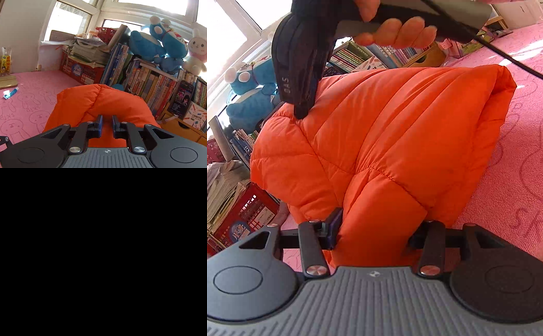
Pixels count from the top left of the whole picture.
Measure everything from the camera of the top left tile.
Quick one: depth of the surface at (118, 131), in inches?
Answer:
3.5in.
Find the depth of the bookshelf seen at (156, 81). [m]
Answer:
0.489m.
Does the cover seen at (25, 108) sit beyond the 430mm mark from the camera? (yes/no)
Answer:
No.
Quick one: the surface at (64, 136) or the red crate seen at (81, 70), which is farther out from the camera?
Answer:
The red crate seen at (81, 70).
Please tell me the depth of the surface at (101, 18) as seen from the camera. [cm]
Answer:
83.1cm.
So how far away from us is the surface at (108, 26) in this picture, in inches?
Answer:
32.6in.
